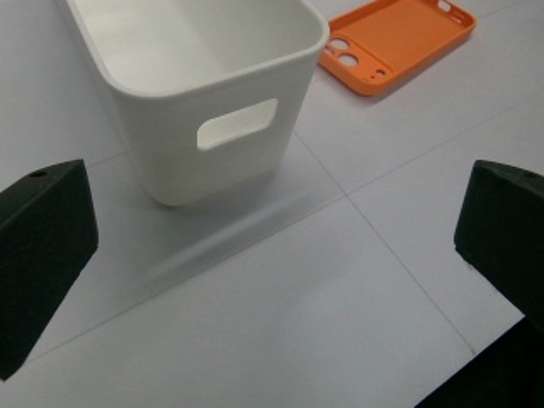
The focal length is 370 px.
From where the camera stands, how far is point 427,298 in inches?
8.04

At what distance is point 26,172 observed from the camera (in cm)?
20.9

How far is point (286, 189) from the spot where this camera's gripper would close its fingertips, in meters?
0.121

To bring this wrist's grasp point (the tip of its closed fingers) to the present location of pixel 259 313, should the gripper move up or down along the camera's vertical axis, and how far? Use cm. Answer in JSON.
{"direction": "down", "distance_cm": 6.0}

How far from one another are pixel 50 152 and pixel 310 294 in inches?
7.00

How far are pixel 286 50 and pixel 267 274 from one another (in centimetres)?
11.9

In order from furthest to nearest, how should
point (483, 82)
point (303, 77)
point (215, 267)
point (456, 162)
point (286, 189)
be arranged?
point (483, 82), point (456, 162), point (286, 189), point (215, 267), point (303, 77)

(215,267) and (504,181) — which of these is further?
(215,267)

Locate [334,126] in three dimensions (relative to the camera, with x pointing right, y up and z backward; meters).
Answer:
(0.043, 0.054, -0.259)

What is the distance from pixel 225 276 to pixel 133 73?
16.5 centimetres

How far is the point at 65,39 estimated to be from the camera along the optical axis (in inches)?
10.66

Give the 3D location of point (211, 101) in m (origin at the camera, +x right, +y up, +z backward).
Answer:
(-0.024, 0.040, -0.142)

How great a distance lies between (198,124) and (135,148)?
1.36 inches

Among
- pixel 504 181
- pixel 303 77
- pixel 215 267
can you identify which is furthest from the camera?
pixel 215 267

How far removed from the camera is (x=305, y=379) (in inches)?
6.88

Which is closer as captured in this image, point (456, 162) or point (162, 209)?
point (162, 209)

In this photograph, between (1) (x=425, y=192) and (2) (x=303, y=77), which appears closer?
(2) (x=303, y=77)

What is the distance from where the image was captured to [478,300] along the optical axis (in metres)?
0.208

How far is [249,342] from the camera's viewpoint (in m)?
0.180

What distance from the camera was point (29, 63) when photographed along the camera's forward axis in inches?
9.98

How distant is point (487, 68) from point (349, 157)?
0.533 ft

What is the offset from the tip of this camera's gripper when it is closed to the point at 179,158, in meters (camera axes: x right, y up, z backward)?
(-0.041, 0.016, -0.058)

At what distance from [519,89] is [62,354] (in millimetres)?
363

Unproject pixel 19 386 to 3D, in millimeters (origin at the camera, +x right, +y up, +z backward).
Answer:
(-112, -81, -156)

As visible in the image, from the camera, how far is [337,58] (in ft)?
0.966

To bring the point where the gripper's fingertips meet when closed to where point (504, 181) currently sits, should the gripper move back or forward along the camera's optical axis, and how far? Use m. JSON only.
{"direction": "back", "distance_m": 0.031}

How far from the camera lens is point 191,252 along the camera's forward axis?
0.653ft
